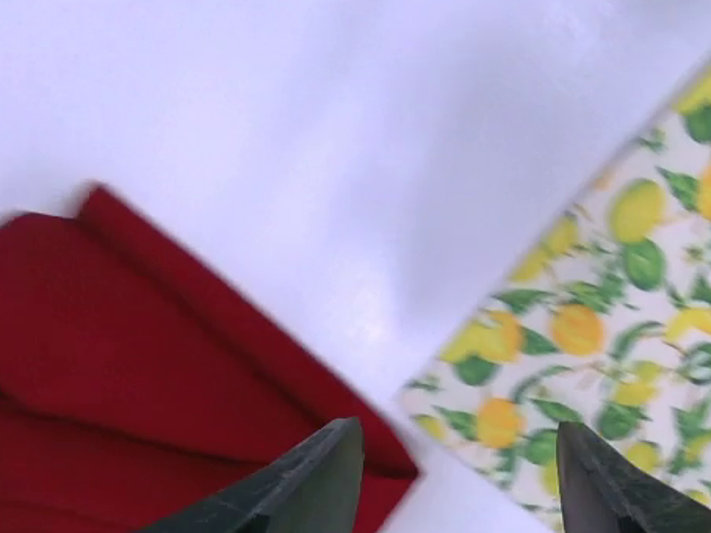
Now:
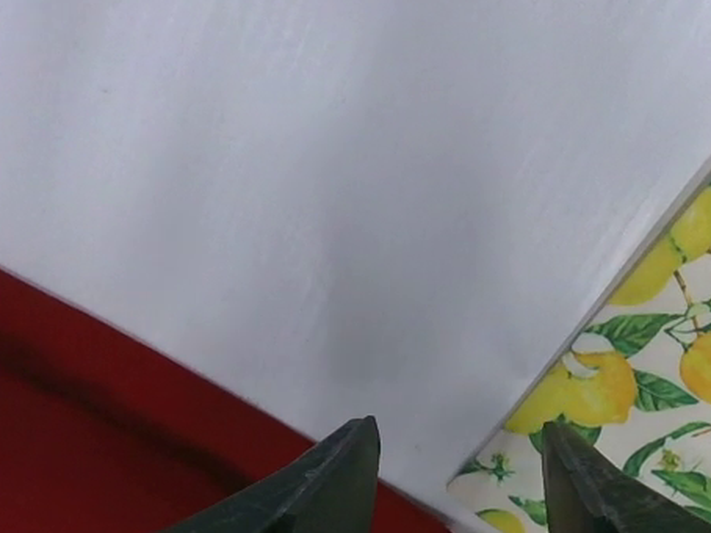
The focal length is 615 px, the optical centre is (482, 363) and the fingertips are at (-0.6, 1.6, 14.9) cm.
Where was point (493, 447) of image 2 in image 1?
[428, 370]
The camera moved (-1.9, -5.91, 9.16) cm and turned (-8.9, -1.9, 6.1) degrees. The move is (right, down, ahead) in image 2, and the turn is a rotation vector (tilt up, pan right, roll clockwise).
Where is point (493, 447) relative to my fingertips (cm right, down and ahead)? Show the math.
In image 1: (428, 370)
Lens distortion: small
Corrected for the turn = (428, 370) rotated by (8.9, 1.9, -6.1) degrees = (444, 279)
Shift in y = 279 − 447 = -168 px
Pixels from centre = 279 − 363 = -84 px
Depth = (focal length × move down − pixels from centre × move ahead) ÷ shift = (615 × (-5.91) − (-84) × 9.16) ÷ (-168) = (-3634.65 − (-769.44)) ÷ (-168) = -2865.21 ÷ (-168) = 17.1 cm
Right of the camera = (x − centre x) × depth ÷ focal length = (493 − 482) × 17.1 ÷ 615 = 0.3 cm
Down from the camera = (y − centre y) × depth ÷ focal length = (447 − 363) × 17.1 ÷ 615 = 2.3 cm
From the fingertips = (right, down, depth) − fingertips = (0.3, 2.3, 17.1) − (-0.6, 1.6, 14.9) = (0.9, 0.7, 2.2) cm
Between the fingers? no
